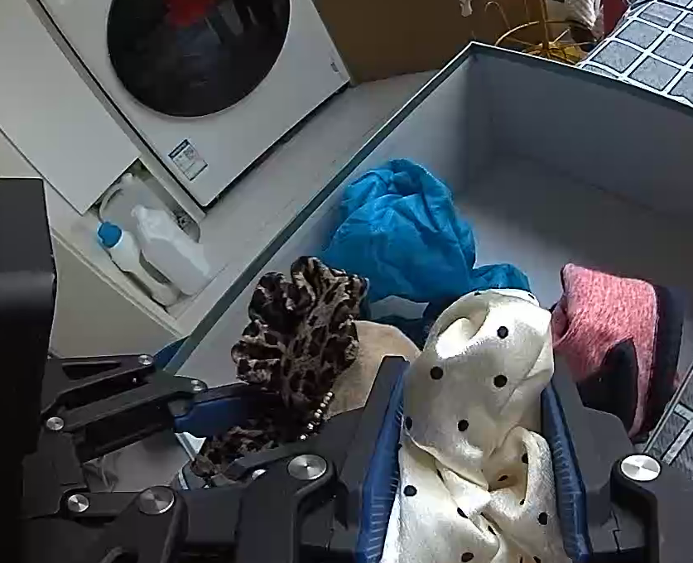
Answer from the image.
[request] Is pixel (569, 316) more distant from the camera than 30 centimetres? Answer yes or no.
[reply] No.
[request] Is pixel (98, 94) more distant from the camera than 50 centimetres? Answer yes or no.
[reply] Yes.
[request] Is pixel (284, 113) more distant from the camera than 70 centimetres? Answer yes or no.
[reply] Yes.
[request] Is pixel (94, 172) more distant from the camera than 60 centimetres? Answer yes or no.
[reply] Yes.
